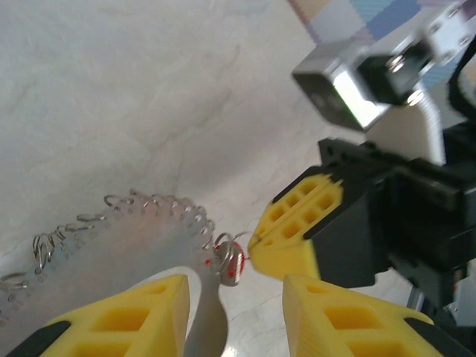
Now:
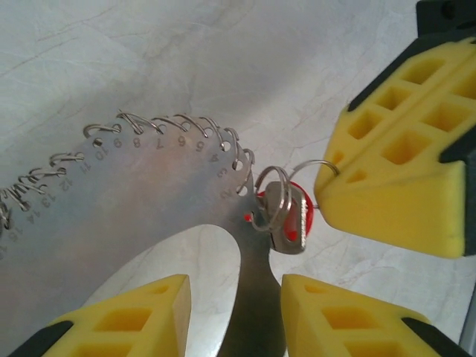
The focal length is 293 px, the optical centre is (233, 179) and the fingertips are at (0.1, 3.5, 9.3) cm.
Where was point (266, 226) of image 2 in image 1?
[218, 268]
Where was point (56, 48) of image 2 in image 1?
[91, 140]
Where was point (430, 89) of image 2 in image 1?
[307, 200]
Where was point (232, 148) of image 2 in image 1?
[202, 219]
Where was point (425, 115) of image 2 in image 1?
[302, 213]
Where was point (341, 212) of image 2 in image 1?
[259, 261]
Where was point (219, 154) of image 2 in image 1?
[194, 223]
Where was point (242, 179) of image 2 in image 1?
[206, 239]
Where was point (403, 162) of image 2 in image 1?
[289, 237]
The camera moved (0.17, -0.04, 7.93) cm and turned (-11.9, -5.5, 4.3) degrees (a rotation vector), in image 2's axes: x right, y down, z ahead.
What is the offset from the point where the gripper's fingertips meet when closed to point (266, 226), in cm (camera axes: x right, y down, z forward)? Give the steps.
Same point in image 1: (218, 268)
Lens distortion: small
With the camera's turn undone = (218, 268) rotated by (11.9, 5.5, -4.3) degrees = (250, 204)
Shift in y = 204 - 226 = -22 px
Pixels from centre = 204 - 179 = 25 px
Depth = (focal length * move down - pixels from centre * move ahead) / shift = (293 * (-0.04) - 25 * 7.93) / (-22) = (-11.72 - 198.25) / (-22) = -209.97 / (-22) = 9.5 cm
Right of the camera = (x - centre x) * depth / focal length = (266 - 233) * 9.5 / 293 = 1.1 cm
Down from the camera = (y - centre y) * depth / focal length = (226 - 179) * 9.5 / 293 = 1.5 cm
Offset = (right, down, depth) - fingertips = (1.1, 1.5, 9.5) - (0.1, 3.5, 9.3) = (1.0, -2.0, 0.2) cm
Between the fingers? maybe
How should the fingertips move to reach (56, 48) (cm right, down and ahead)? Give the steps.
Same point in image 1: (91, 140)
Lens distortion: small
With the camera's turn undone = (91, 140) rotated by (11.9, 5.5, -4.3) degrees = (114, 88)
Shift in x = 114 - 56 = 58 px
Pixels from centre = 114 - 233 = -119 px
Depth = (focal length * move right - pixels from centre * move ahead) / shift = (293 * 0.17 - (-119) * 7.93) / 58 = (49.81 - (-943.67)) / 58 = 993.48 / 58 = 17.1 cm
Right of the camera ~ -10.5 cm
Down from the camera ~ -7.7 cm
Offset = (right, down, depth) - fingertips = (-10.5, -7.7, 17.1) - (0.1, 3.5, 9.3) = (-10.6, -11.2, 7.8) cm
Between the fingers? no
